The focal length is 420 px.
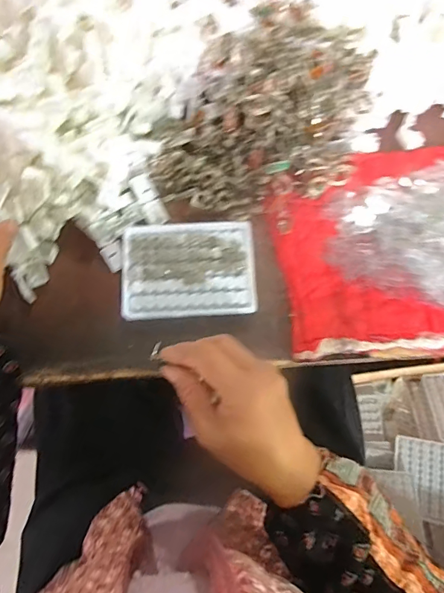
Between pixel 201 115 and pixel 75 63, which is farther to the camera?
pixel 201 115

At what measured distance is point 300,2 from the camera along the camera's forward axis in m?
0.429

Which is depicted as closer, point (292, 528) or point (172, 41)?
point (292, 528)

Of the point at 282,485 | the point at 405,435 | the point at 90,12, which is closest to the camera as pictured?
the point at 282,485

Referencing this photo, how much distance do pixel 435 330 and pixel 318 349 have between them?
0.114m

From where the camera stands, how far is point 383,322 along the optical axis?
41.9 cm

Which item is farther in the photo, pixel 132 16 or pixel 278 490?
pixel 132 16

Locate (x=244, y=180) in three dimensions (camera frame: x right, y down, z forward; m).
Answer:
(0.023, -0.124, 0.442)

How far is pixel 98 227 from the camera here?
17.32 inches

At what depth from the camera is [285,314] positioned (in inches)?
16.61

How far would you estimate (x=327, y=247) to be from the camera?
437 mm

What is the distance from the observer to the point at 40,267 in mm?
430

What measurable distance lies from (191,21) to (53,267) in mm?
297

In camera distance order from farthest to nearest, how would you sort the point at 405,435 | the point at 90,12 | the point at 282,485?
1. the point at 405,435
2. the point at 90,12
3. the point at 282,485

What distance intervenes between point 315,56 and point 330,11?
0.203ft

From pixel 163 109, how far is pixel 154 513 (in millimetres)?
444

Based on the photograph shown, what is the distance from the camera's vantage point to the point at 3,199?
41.0cm

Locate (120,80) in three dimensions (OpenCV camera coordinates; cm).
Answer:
(-10.8, -23.1, 43.2)

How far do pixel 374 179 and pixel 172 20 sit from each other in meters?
0.274

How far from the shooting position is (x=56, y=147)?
397 mm

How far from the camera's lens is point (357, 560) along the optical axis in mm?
308

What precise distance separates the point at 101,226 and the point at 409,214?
31.9 centimetres

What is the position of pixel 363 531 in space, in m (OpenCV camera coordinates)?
(0.097, 0.162, 0.308)
